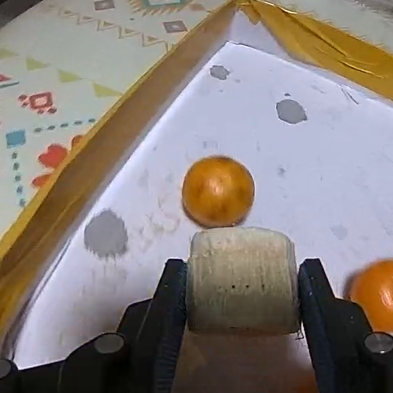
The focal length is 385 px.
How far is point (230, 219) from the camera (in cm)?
17.5
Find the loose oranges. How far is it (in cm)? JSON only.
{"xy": [218, 191], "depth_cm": 16.8}
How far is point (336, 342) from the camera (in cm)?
8.1
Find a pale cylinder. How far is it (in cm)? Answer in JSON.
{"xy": [243, 282], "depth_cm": 10.5}
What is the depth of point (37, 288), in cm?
14.1
